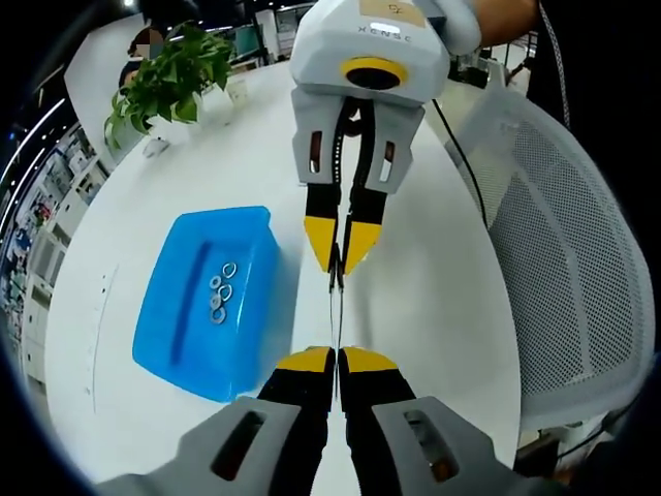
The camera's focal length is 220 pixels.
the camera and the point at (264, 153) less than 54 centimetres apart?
Yes.

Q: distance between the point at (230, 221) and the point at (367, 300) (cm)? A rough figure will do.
15 centimetres.

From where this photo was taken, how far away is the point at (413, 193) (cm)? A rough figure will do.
26 centimetres.

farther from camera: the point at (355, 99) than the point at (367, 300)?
No.

